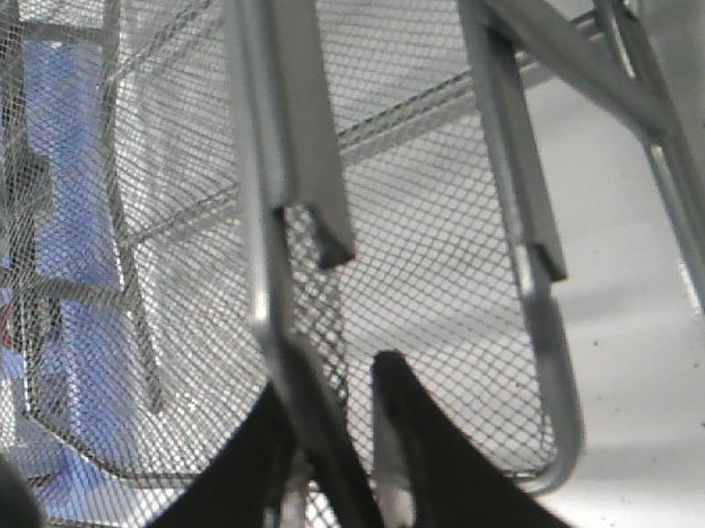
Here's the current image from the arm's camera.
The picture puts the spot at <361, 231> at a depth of 249 millimetres.
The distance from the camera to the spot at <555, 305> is 131 millimetres.
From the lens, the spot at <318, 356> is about 78 millimetres away.
